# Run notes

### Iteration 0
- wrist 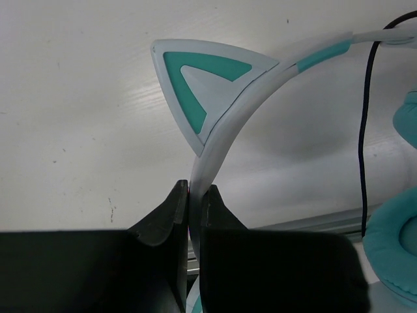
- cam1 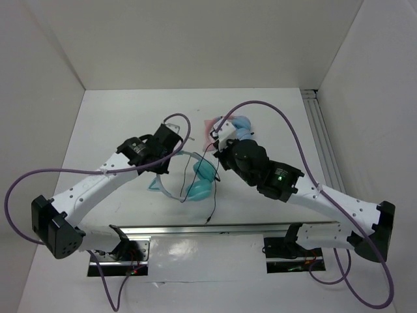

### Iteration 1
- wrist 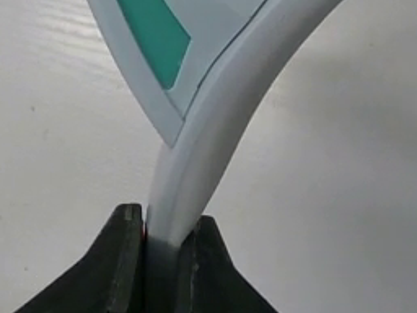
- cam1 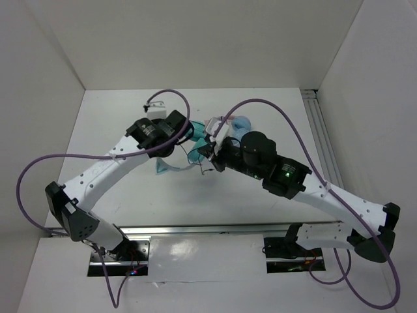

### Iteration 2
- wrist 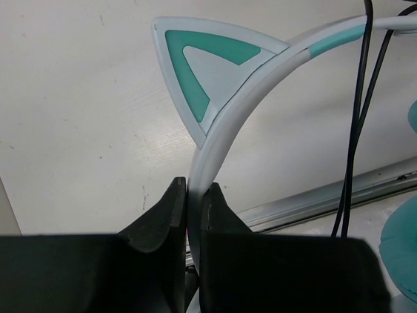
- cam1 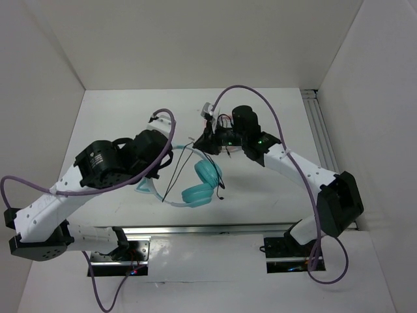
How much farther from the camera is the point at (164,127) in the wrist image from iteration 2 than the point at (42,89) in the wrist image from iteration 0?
6.0 inches
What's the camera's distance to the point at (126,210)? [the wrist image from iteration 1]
5.5 inches
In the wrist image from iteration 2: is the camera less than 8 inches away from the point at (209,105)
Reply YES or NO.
YES
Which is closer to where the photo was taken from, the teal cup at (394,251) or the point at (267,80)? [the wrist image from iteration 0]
the point at (267,80)
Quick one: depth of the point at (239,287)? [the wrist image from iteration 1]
3.8 inches
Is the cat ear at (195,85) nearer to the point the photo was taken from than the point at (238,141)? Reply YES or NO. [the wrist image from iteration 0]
YES
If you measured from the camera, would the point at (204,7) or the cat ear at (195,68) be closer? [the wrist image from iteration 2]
the cat ear at (195,68)
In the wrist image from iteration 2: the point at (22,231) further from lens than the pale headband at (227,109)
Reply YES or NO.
YES
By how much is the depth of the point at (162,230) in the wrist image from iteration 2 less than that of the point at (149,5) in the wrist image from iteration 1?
1.2 inches
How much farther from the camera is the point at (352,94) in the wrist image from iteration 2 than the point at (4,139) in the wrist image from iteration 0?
2.2 inches
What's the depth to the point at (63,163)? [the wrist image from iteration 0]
13.9 inches
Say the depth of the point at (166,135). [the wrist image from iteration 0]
12.3 inches
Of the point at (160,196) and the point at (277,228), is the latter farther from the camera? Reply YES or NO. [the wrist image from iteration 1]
YES
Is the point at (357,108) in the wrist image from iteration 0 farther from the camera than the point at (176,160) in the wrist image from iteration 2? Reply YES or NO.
NO
